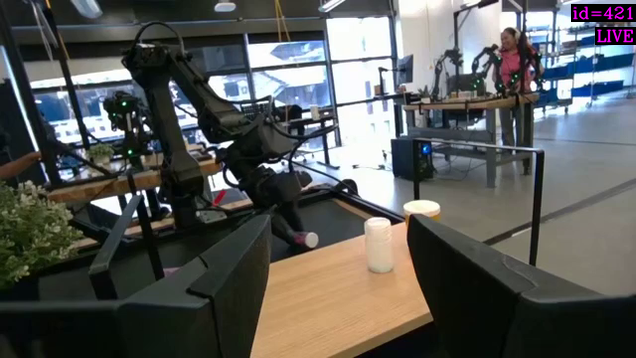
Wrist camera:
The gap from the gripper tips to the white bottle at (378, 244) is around 330 millimetres.
